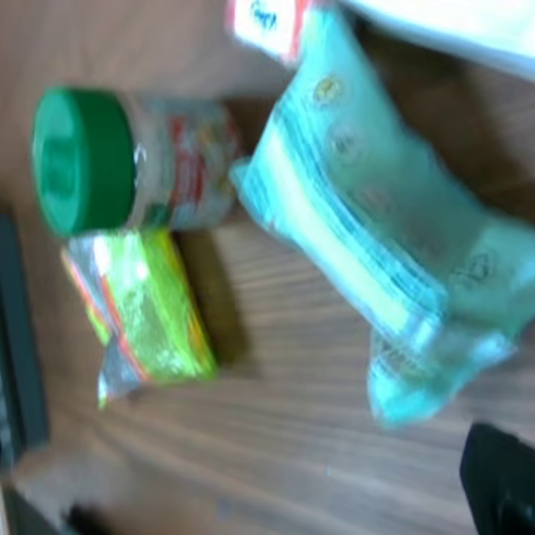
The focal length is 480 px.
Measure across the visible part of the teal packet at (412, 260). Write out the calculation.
Real size ≈ 9.5 cm
Endpoints: (262, 138), (515, 343)
Size in the image = √((515 − 262)² + (343 − 138)²) = 326 px
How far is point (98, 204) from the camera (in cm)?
19.5
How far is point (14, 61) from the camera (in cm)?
58.6
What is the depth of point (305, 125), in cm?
14.6
